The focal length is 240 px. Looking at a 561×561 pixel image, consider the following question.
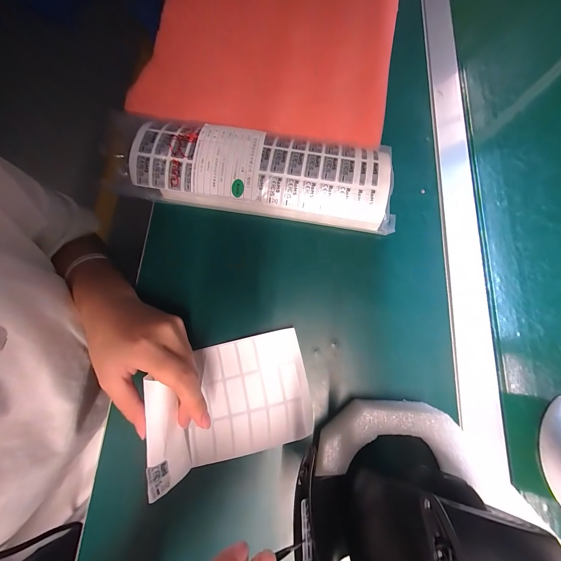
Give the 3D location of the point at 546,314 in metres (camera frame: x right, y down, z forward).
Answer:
(0.289, 0.037, 0.258)

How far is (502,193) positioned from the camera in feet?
0.938

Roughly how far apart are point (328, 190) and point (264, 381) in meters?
0.215

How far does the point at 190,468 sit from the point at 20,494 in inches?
4.87

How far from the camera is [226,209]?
0.284m

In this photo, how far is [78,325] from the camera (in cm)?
23.8

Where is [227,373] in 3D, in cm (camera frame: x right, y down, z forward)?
(-5.5, 9.7, 24.6)

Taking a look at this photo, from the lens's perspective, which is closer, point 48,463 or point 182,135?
point 48,463

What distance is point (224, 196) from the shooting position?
269 millimetres

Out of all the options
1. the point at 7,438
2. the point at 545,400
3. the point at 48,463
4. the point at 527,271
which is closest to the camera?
the point at 7,438

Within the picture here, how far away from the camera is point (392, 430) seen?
0.200 meters

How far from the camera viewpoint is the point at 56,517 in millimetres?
267

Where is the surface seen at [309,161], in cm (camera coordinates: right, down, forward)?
(3.2, -13.3, 26.5)

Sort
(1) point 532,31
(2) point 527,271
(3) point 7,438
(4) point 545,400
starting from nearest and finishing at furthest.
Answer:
(3) point 7,438 → (4) point 545,400 → (2) point 527,271 → (1) point 532,31

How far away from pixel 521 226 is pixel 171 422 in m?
0.422

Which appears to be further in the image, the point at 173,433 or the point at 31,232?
the point at 31,232

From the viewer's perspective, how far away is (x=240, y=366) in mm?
247

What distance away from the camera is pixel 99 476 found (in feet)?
0.679

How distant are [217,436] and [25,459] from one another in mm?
149

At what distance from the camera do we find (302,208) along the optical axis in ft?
0.881

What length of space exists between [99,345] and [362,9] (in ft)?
1.430

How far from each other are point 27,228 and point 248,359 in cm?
24.1

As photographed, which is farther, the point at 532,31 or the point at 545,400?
the point at 532,31
